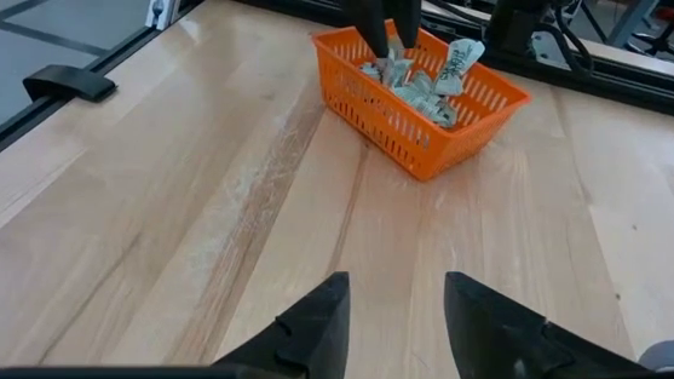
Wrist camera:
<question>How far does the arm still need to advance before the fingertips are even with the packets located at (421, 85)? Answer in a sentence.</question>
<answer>The approach depth from the fingertips to the packets located at (421, 85) is about 28 centimeters.</answer>
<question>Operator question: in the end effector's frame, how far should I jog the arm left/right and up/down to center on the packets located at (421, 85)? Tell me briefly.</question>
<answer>Shift 5 centimeters to the right and 5 centimeters up.</answer>
